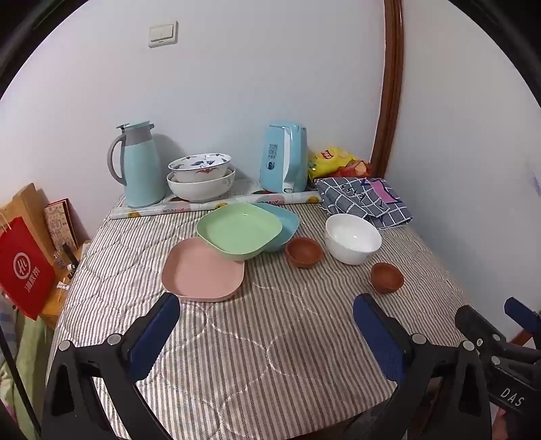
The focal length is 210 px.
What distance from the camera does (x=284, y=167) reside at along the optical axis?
54.5cm

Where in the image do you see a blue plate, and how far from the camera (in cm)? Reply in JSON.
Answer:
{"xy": [287, 220], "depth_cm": 47.9}

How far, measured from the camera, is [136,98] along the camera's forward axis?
1.461ft

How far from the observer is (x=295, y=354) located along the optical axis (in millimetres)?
256

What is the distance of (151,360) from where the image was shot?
68mm

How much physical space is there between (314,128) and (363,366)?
0.705 metres

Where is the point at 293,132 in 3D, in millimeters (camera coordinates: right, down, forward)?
(66, -254, 468)

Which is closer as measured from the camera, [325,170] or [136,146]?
[136,146]

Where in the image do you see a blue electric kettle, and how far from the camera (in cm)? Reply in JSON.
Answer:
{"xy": [286, 157], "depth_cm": 53.0}

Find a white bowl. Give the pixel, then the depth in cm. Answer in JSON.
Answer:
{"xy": [351, 237], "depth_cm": 43.0}

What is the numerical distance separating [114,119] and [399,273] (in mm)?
884

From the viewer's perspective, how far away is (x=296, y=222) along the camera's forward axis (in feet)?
1.497

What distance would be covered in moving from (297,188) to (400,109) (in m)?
0.555

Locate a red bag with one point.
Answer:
(24,270)

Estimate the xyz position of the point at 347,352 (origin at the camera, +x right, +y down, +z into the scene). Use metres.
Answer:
(0.120, 0.175, 0.256)

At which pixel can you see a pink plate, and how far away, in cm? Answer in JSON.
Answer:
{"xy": [202, 270], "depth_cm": 36.3}

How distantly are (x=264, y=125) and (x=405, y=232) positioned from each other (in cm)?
55.0

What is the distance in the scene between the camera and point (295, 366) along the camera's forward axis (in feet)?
0.795

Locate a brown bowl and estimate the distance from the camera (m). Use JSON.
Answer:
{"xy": [303, 251], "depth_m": 0.410}

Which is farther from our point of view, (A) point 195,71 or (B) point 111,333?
(A) point 195,71

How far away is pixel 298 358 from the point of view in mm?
251

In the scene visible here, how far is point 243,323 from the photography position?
0.291 meters

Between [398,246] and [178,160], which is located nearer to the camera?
[398,246]
